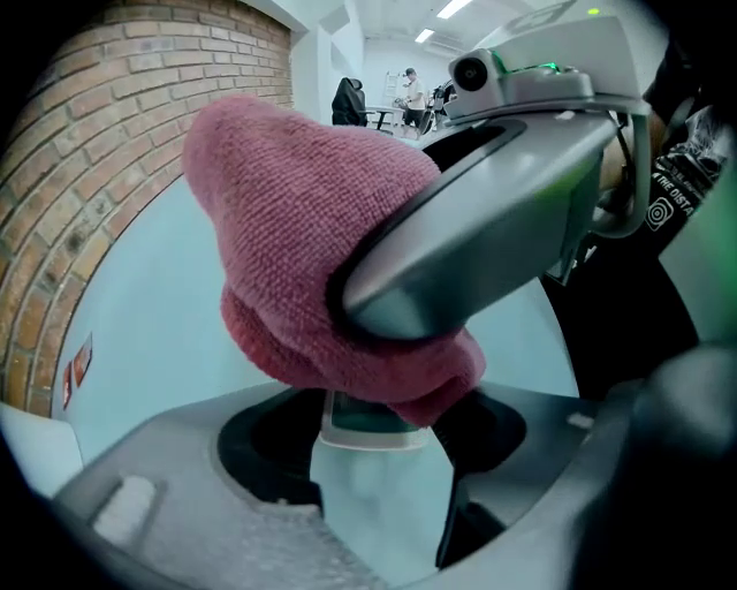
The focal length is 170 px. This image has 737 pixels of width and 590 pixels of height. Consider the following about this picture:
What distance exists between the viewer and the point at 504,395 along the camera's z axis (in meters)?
0.042

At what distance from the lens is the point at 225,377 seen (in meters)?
0.091

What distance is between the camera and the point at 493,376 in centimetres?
11.2

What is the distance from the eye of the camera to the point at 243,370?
0.316 feet

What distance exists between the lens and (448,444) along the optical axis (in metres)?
0.051

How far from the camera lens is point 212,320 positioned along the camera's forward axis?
0.361ft

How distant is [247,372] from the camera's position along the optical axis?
96mm

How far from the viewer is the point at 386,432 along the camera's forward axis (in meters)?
0.058

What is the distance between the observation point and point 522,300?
0.486 feet
